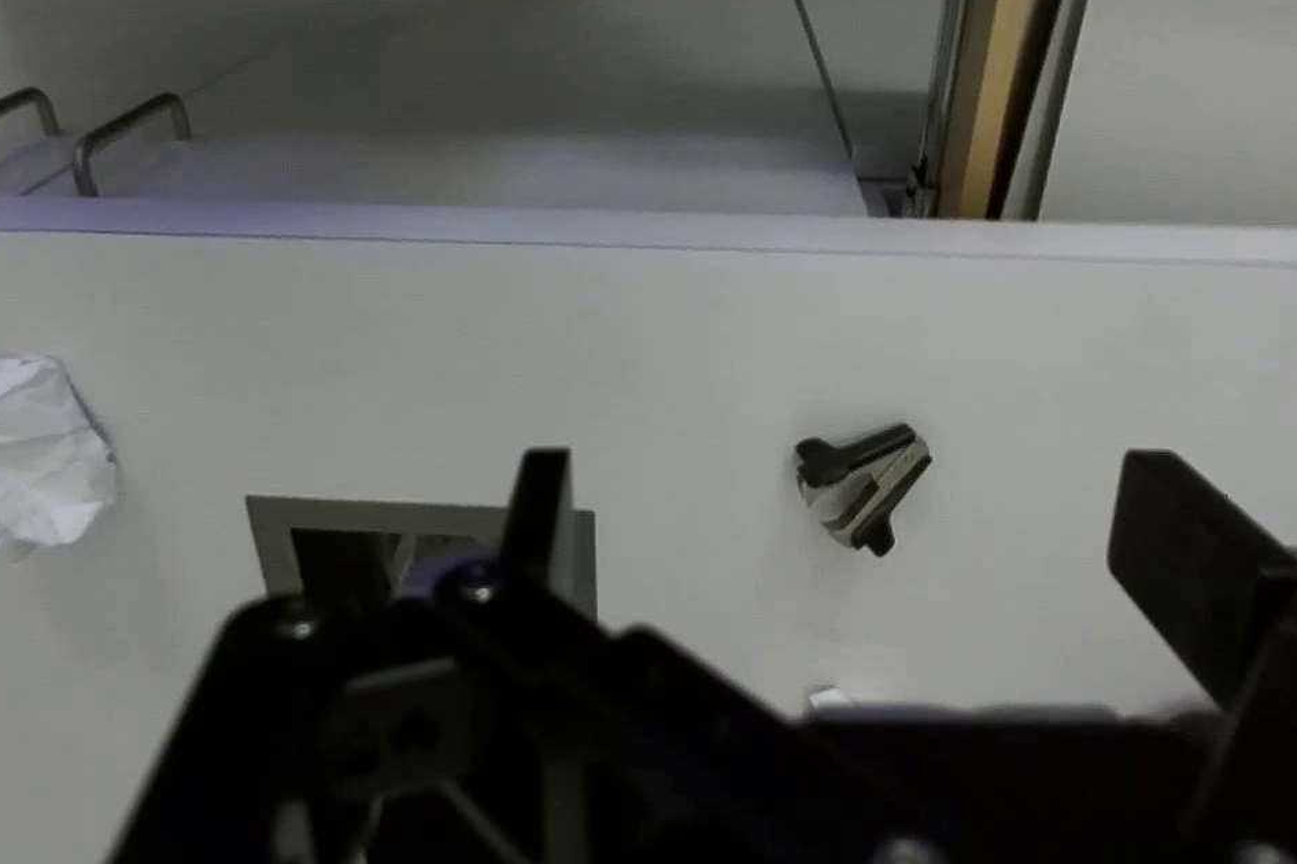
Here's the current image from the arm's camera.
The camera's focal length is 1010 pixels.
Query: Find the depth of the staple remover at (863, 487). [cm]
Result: It's 42.2 cm away.
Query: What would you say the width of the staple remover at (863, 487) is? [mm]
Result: I'd estimate 49 mm.
